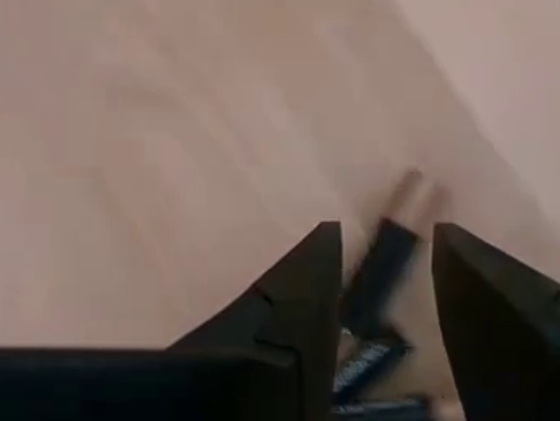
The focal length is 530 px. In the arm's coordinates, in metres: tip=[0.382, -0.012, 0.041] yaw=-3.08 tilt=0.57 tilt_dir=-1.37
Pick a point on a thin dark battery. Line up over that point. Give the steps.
Thin dark battery: pixel (384, 266)
Going straight down, the gripper lands at: (391, 243)
Gap right in the picture ≈ -0.002 m
Gap up in the picture ≈ -0.006 m
Picture right, in the arm's axes = (cos(yaw), sin(yaw)) = (cos(-3.08), sin(-3.08)) = (-0.998, -0.062)
Picture up, in the arm's axes = (-sin(yaw), cos(yaw)) = (0.062, -0.998)
Move = gap right × picture right + gap up × picture up = -0.002 × (-0.998, -0.062) + (-0.006) × (0.062, -0.998) = (0.002, 0.006) m
Goal = tip + move = (0.382, -0.012) + (0.002, 0.006) = (0.384, -0.006) m
Distance to move = √(0.002² + 0.006²) = 0.006 m
Already lined up (within 0.02 m)? 0.006 < 0.02, so yes
